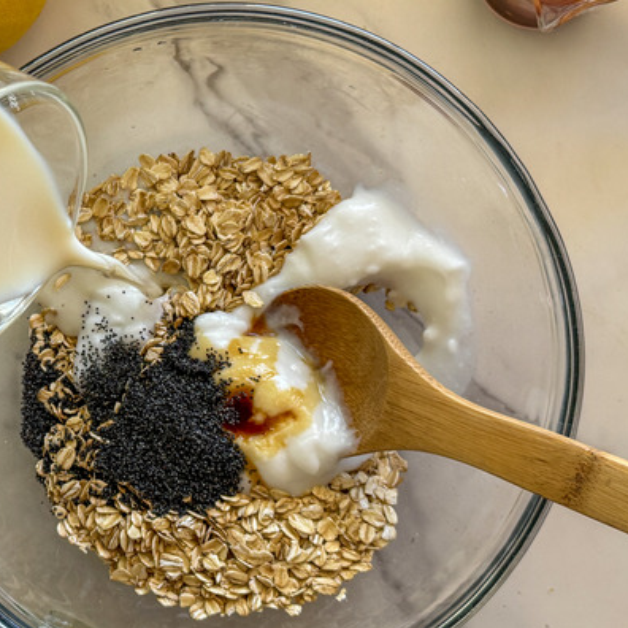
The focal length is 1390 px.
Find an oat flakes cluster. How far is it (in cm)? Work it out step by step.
Location: (218, 273)
Edges: (183, 156), (233, 612)
Span in pixels = sqrt((233 - 183)^2 + (612 - 156)^2) = 459 px
Real span ≈ 14.8 cm
Distance from the camera = focal length * real span / span in pixels = 1390 * 14.8 / 459 = 44.8 cm
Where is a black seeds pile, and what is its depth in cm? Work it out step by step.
Location: (172, 435)
Edges: (160, 513), (187, 321)
Span in pixels = sqrt((187 - 160)^2 + (513 - 321)^2) = 194 px
Real span ≈ 6.1 cm
Distance from the camera = focal length * real span / span in pixels = 1390 * 6.1 / 194 = 43.7 cm
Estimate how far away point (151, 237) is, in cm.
46.0
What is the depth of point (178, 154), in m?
0.47
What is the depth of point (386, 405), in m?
0.42
